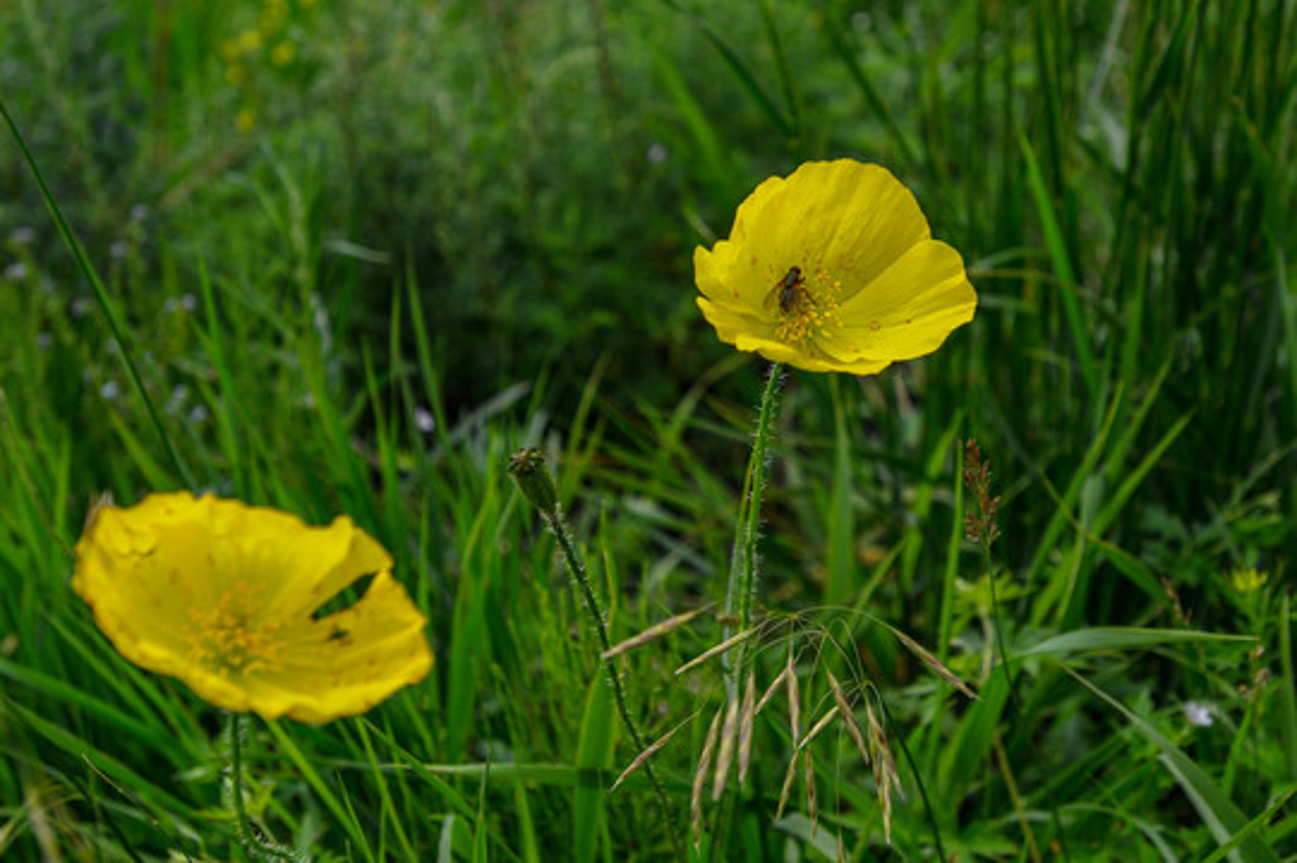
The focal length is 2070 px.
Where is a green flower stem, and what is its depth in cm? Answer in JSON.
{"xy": [751, 528], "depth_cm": 30.0}
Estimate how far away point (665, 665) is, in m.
0.40
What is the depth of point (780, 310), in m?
0.31
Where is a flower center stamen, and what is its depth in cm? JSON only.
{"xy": [236, 634], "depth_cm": 29.7}
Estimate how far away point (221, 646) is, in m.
0.29
